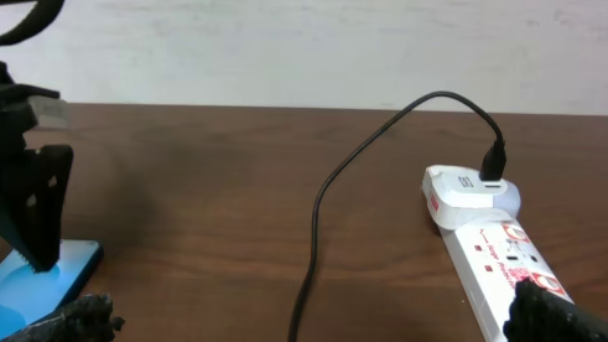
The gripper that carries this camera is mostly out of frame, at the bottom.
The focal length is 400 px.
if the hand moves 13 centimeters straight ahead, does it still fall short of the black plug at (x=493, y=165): Yes.
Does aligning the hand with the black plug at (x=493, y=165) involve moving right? Yes.
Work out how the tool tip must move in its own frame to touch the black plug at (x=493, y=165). Right: 15.6 centimeters, then down: 5.0 centimeters, then forward: 23.0 centimeters.
